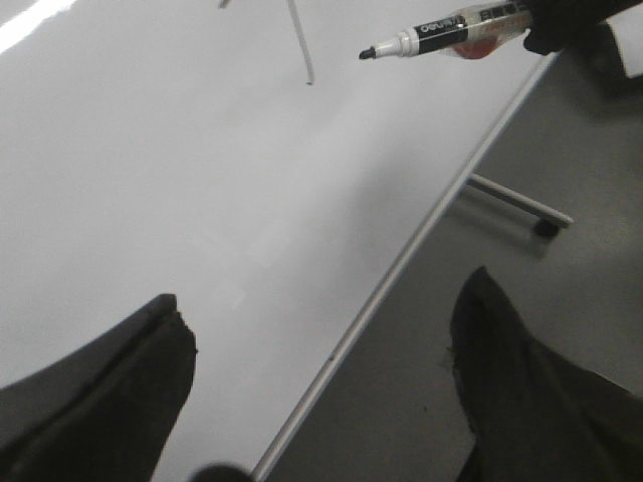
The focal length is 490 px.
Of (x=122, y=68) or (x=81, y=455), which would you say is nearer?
(x=81, y=455)

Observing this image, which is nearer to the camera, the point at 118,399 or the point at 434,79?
the point at 118,399

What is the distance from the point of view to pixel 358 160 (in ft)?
1.489

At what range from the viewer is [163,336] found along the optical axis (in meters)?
0.093

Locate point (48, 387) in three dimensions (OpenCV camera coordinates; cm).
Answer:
(-3.9, 2.4, 7.1)

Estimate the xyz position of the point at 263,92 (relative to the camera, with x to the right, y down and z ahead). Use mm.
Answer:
(-45, -98, 382)

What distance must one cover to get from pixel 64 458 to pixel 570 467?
68 mm

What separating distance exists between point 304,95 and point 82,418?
362mm

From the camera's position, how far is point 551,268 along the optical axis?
4.061 feet

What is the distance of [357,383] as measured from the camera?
115.7 cm

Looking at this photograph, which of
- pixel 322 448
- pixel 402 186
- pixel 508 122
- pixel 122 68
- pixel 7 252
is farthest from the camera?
pixel 322 448

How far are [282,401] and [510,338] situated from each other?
1.267ft

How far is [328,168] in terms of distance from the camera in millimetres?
434

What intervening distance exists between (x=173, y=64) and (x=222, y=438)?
0.961 feet

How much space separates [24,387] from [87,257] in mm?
266

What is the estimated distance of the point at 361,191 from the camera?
1.519 ft

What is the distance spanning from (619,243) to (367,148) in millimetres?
1053

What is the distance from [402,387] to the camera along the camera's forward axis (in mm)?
1139

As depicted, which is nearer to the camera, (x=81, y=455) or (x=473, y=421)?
(x=81, y=455)

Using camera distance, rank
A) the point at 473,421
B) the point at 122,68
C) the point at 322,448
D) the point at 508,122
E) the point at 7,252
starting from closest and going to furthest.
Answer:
the point at 473,421 → the point at 7,252 → the point at 122,68 → the point at 508,122 → the point at 322,448

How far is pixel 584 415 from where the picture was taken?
0.222 feet

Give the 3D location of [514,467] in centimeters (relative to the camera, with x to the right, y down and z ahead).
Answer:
(3.3, 4.2, 8.5)

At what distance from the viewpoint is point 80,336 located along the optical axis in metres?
0.319
